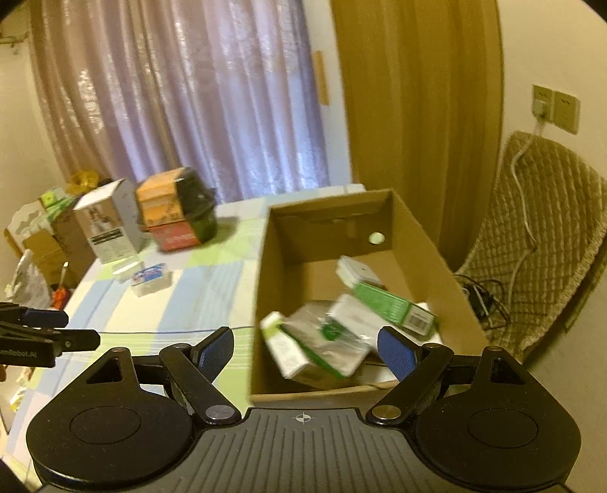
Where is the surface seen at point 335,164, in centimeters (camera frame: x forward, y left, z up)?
(112.3, -13.1, 40.7)

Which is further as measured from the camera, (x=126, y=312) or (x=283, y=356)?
(x=126, y=312)

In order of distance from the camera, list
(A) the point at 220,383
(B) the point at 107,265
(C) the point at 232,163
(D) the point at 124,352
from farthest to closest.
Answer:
(C) the point at 232,163 > (B) the point at 107,265 > (A) the point at 220,383 > (D) the point at 124,352

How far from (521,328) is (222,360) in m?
0.777

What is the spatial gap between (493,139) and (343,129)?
477 millimetres

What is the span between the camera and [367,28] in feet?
1.638

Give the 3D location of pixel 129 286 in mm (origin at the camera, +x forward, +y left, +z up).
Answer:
(564, 399, -53)

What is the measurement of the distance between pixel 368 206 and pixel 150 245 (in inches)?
22.43

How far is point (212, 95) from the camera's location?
1295mm

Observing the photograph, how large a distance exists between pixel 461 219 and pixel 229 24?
4.685 feet

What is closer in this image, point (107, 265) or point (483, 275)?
point (107, 265)

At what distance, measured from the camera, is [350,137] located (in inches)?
27.10

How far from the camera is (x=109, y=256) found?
644mm

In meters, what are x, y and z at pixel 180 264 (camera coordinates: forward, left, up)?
(0.598, 0.279, -0.003)

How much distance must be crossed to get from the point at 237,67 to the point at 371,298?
1426 millimetres

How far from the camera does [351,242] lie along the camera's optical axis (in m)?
0.505

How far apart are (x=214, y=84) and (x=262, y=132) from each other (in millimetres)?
399

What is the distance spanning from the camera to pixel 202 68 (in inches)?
46.47

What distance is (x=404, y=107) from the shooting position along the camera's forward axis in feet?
2.074

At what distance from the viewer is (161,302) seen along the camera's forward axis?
0.511 metres

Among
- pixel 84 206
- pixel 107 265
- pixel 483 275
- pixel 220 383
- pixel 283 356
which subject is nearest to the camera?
pixel 283 356

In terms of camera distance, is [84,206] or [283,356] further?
[84,206]

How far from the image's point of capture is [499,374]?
2.79 inches
